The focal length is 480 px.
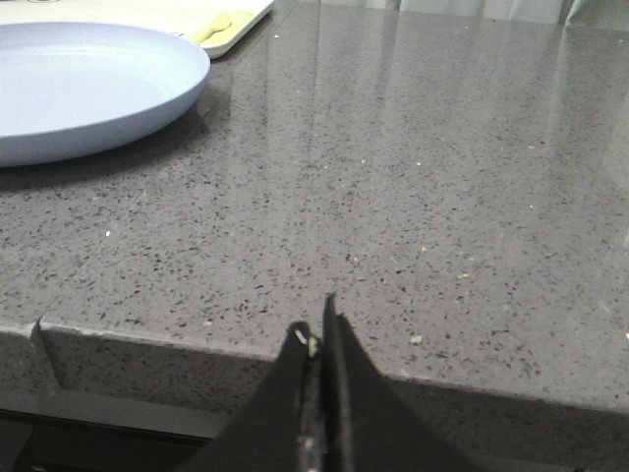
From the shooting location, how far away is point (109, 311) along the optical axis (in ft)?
0.61

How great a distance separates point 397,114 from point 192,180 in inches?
6.78

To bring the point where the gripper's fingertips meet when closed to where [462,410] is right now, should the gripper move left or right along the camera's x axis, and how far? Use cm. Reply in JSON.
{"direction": "right", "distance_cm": 5.0}

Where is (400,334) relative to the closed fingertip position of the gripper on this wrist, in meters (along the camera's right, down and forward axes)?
(0.031, 0.010, 0.068)

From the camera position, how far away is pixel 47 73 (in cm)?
37.9

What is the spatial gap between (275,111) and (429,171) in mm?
127

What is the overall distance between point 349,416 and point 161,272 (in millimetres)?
148

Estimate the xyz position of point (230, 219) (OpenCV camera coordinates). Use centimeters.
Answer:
(-4.0, -0.2, 24.0)

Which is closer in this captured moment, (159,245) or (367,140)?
(159,245)

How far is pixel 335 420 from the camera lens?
81mm

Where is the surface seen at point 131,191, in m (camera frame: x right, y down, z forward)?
(-0.095, -0.018, 0.256)

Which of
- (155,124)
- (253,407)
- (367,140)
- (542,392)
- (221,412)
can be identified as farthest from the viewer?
(367,140)

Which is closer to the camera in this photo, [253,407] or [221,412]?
[253,407]

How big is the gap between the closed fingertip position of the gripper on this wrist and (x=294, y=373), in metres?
0.03

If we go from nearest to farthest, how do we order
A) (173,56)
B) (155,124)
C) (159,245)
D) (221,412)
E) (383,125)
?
1. (221,412)
2. (159,245)
3. (155,124)
4. (383,125)
5. (173,56)

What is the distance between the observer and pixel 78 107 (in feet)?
1.10

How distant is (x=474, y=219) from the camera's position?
0.829ft

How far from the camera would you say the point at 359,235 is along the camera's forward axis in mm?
235

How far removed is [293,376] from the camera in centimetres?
8.7

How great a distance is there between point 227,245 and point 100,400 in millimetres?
81

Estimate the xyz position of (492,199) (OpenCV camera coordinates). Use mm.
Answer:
(101, -14, 271)

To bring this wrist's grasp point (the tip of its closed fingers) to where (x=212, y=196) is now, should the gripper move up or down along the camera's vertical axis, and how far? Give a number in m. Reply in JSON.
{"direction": "up", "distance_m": 0.047}

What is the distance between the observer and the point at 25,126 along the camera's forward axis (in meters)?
0.31

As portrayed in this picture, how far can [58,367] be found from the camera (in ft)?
0.61

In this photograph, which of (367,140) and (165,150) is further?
(367,140)

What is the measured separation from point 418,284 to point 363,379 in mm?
128

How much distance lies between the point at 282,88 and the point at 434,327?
0.27 metres
